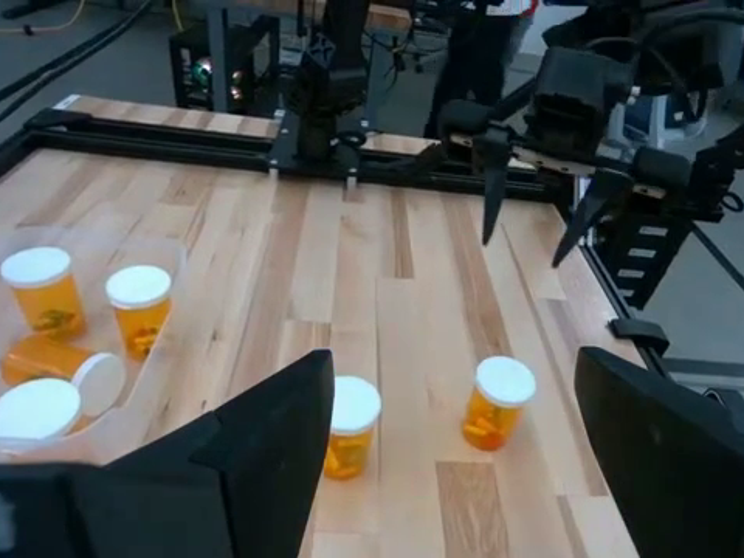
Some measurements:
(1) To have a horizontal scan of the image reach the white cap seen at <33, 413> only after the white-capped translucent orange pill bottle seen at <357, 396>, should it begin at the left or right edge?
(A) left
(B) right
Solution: B
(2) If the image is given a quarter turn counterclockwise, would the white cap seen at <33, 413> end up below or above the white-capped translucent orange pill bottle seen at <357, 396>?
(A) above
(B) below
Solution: B
